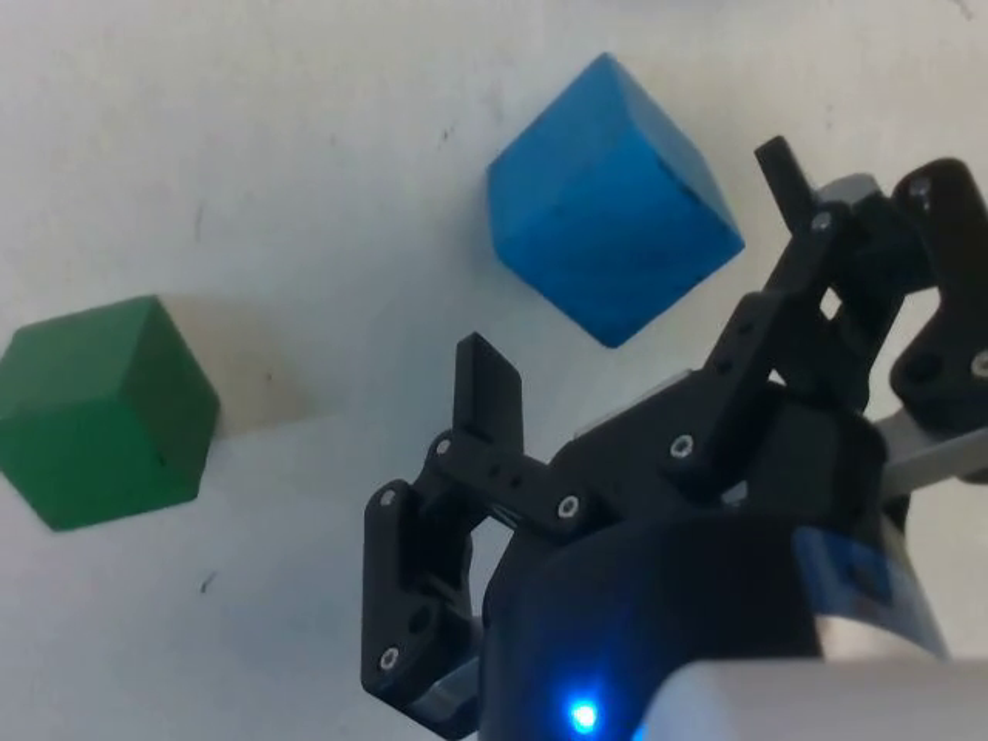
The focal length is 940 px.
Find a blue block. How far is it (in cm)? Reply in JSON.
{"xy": [610, 195], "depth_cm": 23.7}
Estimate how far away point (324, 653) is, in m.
0.435
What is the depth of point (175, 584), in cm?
39.8
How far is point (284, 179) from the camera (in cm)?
28.5
